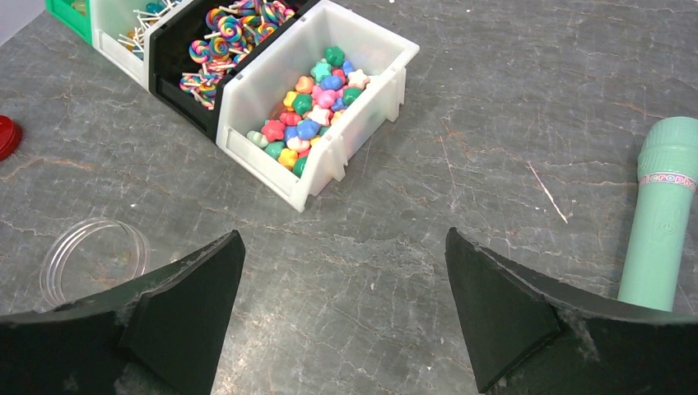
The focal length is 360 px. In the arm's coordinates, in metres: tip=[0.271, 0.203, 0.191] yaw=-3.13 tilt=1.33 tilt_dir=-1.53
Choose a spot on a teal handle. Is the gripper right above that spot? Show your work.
Teal handle: pixel (667, 160)
Spot straight below the gripper: (366, 306)
Offset right in the image ~ 0.259 m
Offset up in the image ~ 0.109 m
Image right, in the arm's axes = (cos(yaw), sin(yaw)) = (cos(-3.13), sin(-3.13)) = (-1.000, -0.012)
Image up, in the arm's axes = (-sin(yaw), cos(yaw)) = (0.012, -1.000)
Move = offset right * image right + offset up * image up = 0.259 * (-1.000, -0.012) + 0.109 * (0.012, -1.000) = (-0.258, -0.112) m
New position = tip + move = (0.271, 0.203) + (-0.258, -0.112) = (0.013, 0.091) m
Distance to move = sqrt((-0.258)**2 + (-0.112)**2) = 0.281 m
Lined up (within 0.02 m)? 0.281 >= 0.02, so no
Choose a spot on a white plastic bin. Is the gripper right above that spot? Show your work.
White plastic bin: pixel (379, 53)
Spot straight below the gripper: (366, 306)
Offset right in the image ~ 0.021 m
Offset up in the image ~ 0.236 m
Image right, in the arm's axes = (cos(yaw), sin(yaw)) = (cos(-3.13), sin(-3.13)) = (-1.000, -0.012)
Image up, in the arm's axes = (-sin(yaw), cos(yaw)) = (0.012, -1.000)
Move = offset right * image right + offset up * image up = 0.021 * (-1.000, -0.012) + 0.236 * (0.012, -1.000) = (-0.018, -0.236) m
New position = tip + move = (0.271, 0.203) + (-0.018, -0.236) = (0.253, -0.033) m
Distance to move = sqrt((-0.018)**2 + (-0.236)**2) = 0.237 m
Lined up (within 0.02 m)? 0.237 >= 0.02, so no
